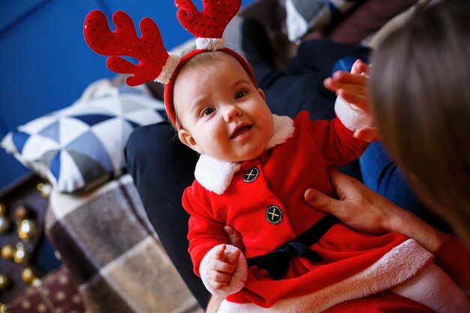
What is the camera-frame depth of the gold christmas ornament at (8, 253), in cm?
211.5
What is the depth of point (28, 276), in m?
2.084
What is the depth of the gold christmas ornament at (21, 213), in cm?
214.1
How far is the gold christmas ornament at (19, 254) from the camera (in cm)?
212.1
